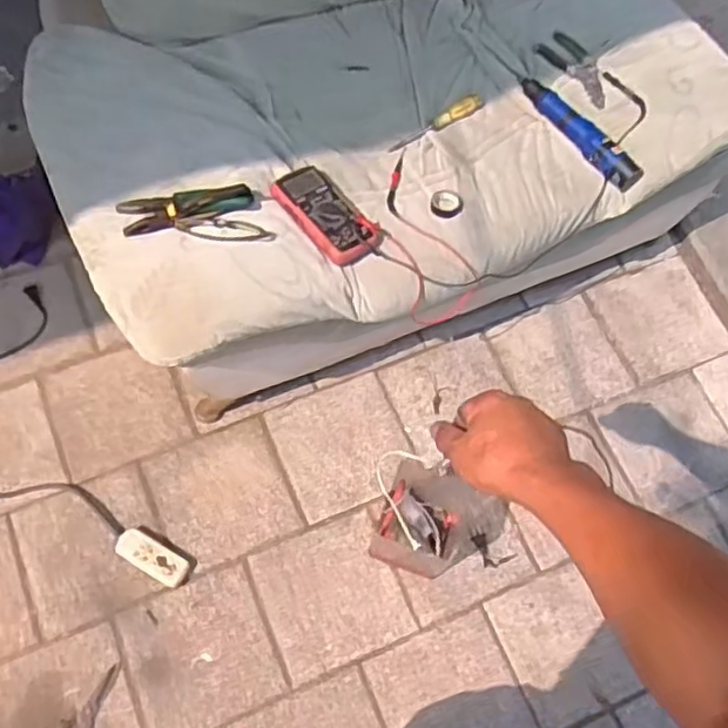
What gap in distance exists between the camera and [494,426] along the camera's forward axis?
60.2 centimetres

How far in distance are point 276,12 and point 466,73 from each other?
34.3cm

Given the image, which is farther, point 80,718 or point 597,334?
point 597,334

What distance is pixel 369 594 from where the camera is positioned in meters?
1.34

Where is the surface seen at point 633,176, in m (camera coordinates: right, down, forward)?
(0.432, -0.300, 1.181)

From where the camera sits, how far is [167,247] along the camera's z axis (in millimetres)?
1082

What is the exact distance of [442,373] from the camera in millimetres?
1487

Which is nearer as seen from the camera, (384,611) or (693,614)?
(693,614)

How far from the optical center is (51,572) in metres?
1.31

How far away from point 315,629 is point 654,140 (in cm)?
100.3

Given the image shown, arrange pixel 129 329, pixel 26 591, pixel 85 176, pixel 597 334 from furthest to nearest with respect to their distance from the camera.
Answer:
1. pixel 597 334
2. pixel 26 591
3. pixel 85 176
4. pixel 129 329

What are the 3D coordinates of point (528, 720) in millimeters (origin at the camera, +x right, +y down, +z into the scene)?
(285, 616, 1273)

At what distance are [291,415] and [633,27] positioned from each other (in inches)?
36.44

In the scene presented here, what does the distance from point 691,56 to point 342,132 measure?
0.59 m

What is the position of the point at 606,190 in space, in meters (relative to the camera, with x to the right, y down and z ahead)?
(0.397, -0.283, 1.205)

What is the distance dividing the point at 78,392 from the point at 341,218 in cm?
66.0

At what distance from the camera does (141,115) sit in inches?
46.24

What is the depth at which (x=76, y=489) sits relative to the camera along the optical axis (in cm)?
136.9

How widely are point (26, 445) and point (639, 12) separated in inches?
53.42

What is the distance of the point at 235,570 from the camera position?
1.33 metres

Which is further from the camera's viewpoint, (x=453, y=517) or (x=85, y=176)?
(x=453, y=517)

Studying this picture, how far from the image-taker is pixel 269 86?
123.1cm

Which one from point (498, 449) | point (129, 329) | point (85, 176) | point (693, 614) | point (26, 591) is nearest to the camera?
point (693, 614)
